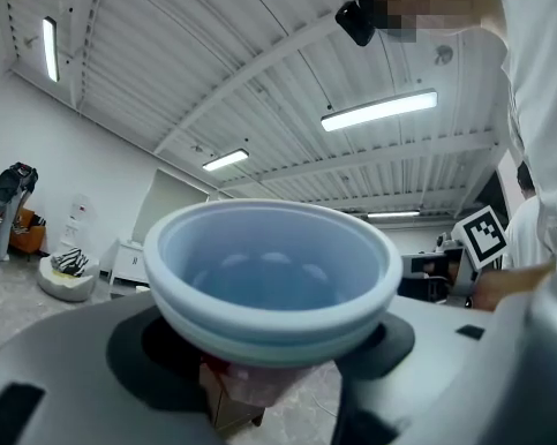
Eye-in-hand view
* **which farther point (396, 189) or point (326, 87):** Point (396, 189).
* **point (145, 205)/point (340, 85) farther from lens:** Point (145, 205).
* **point (118, 130) or point (405, 190) farther away:** Point (405, 190).
* **estimated depth of point (361, 189):** 3.62 m.
